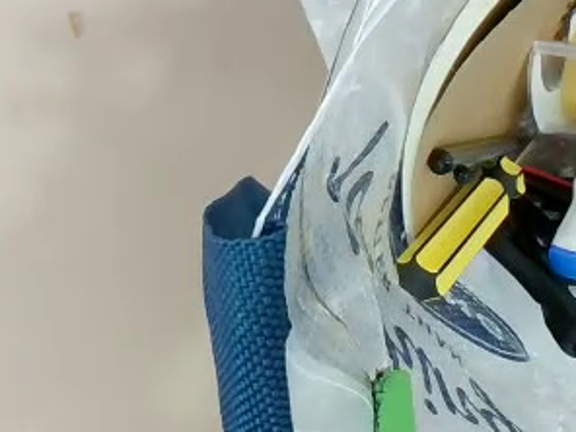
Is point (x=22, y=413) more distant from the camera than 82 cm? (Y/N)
N.
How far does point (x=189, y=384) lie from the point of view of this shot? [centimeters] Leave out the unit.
35.6
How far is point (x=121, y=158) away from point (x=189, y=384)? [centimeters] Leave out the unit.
12.0
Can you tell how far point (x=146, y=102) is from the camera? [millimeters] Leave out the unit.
332
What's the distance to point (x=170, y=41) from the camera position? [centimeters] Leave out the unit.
32.8
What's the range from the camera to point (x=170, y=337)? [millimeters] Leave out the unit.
352
